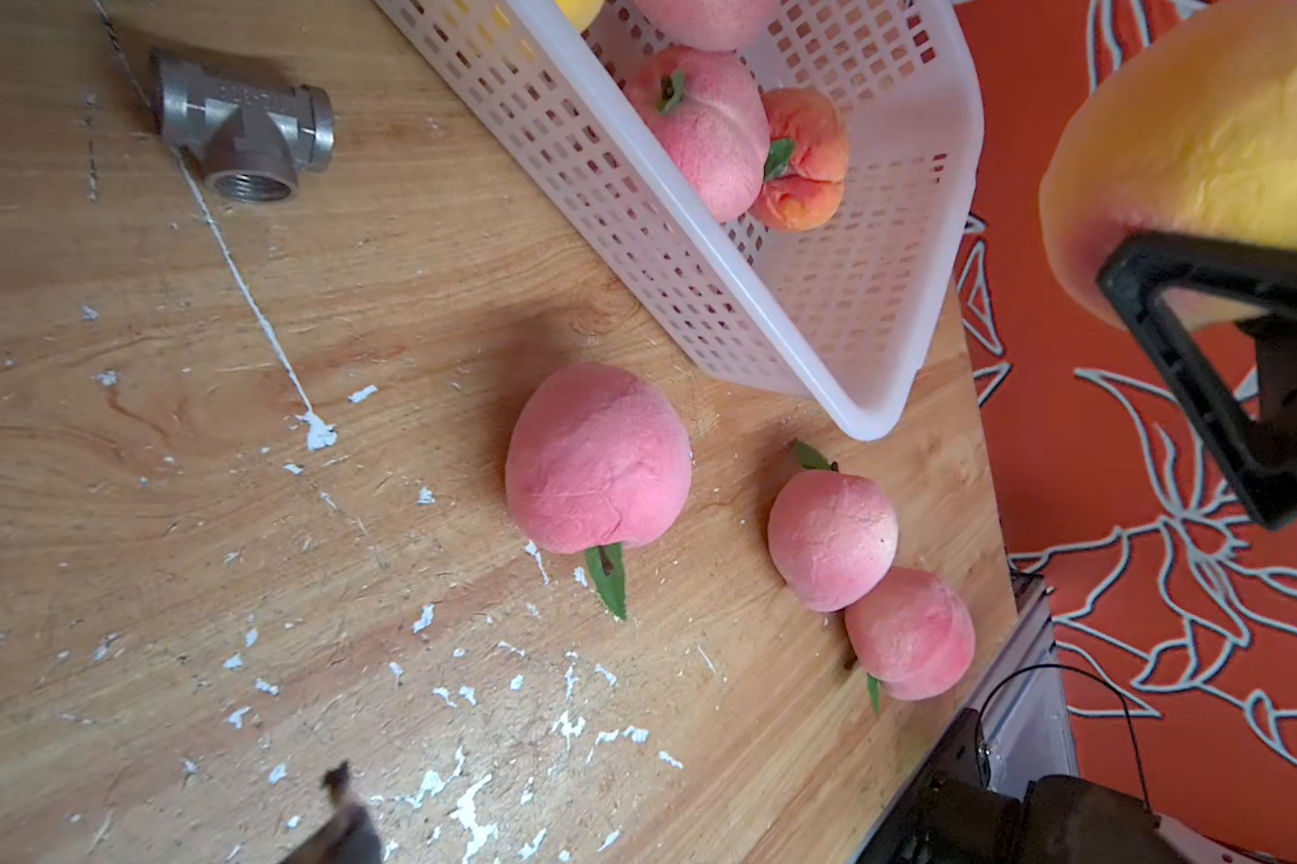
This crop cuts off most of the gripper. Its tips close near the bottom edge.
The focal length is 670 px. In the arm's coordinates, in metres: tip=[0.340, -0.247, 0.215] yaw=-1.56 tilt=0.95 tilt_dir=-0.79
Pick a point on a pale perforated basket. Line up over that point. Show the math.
Pale perforated basket: at (737, 298)
Spot straight below the gripper: (311, 675)
Gap right in the picture ≈ 0.104 m
Gap up in the picture ≈ 0.128 m
Picture right, in the arm's axes = (cos(yaw), sin(yaw)) = (cos(-1.56), sin(-1.56)) = (0.011, -1.000)
Picture up, in the arm's axes = (-sin(yaw), cos(yaw)) = (1.000, 0.011)
Move = gap right * picture right + gap up * picture up = 0.104 * (0.011, -1.000) + 0.128 * (1.000, 0.011) = (0.129, -0.103) m
New position = tip + move = (0.340, -0.247) + (0.129, -0.103) = (0.469, -0.350) m
Distance to move = sqrt(0.129^2 + (-0.103)^2) = 0.165 m
Lined up already (within 0.02 m)? 0.165 >= 0.02, so no
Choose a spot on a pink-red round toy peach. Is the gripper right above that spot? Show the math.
Pink-red round toy peach: at (599, 471)
Spot straight below the gripper: (311, 675)
Gap right in the picture ≈ 0.073 m
Gap up in the picture ≈ 0.068 m
Picture right, in the arm's axes = (cos(yaw), sin(yaw)) = (cos(-1.56), sin(-1.56)) = (0.011, -1.000)
Picture up, in the arm's axes = (-sin(yaw), cos(yaw)) = (1.000, 0.011)
Move = gap right * picture right + gap up * picture up = 0.073 * (0.011, -1.000) + 0.068 * (1.000, 0.011) = (0.069, -0.072) m
New position = tip + move = (0.340, -0.247) + (0.069, -0.072) = (0.409, -0.319) m
Distance to move = sqrt(0.069^2 + (-0.072)^2) = 0.100 m
Lined up (within 0.02 m)? 0.100 >= 0.02, so no
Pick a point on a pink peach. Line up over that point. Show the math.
Pink peach: at (829, 520)
Spot straight below the gripper: (311, 675)
Gap right in the picture ≈ 0.234 m
Gap up in the picture ≈ 0.057 m
Picture right, in the arm's axes = (cos(yaw), sin(yaw)) = (cos(-1.56), sin(-1.56)) = (0.011, -1.000)
Picture up, in the arm's axes = (-sin(yaw), cos(yaw)) = (1.000, 0.011)
Move = gap right * picture right + gap up * picture up = 0.234 * (0.011, -1.000) + 0.057 * (1.000, 0.011) = (0.060, -0.233) m
New position = tip + move = (0.340, -0.247) + (0.060, -0.233) = (0.400, -0.480) m
Distance to move = sqrt(0.060^2 + (-0.233)^2) = 0.241 m
Lined up already (within 0.02 m)? 0.241 >= 0.02, so no
